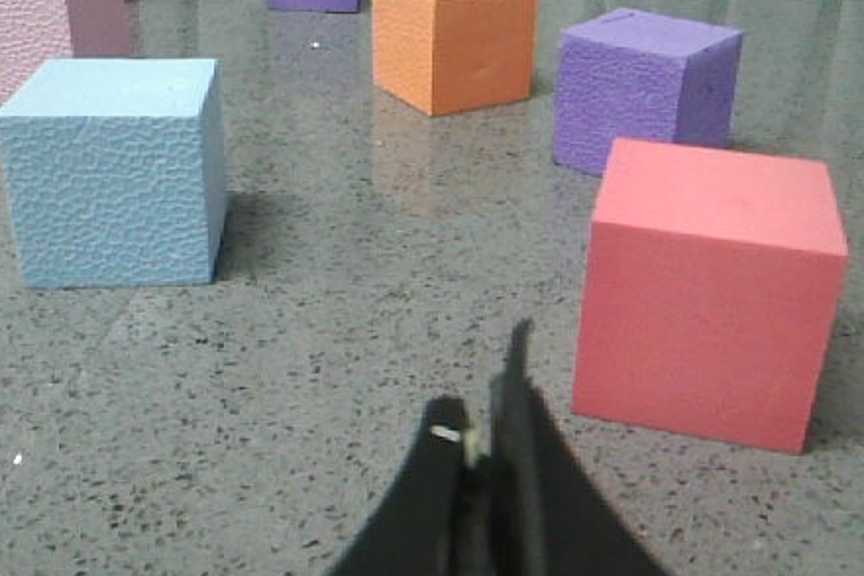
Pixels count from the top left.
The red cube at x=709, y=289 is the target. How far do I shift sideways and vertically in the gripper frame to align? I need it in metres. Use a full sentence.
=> It's 0.056 metres right and 0.033 metres down in the gripper's frame.
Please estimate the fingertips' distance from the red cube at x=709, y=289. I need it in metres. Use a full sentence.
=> The distance separating the red cube at x=709, y=289 from the fingertips is 0.136 metres.
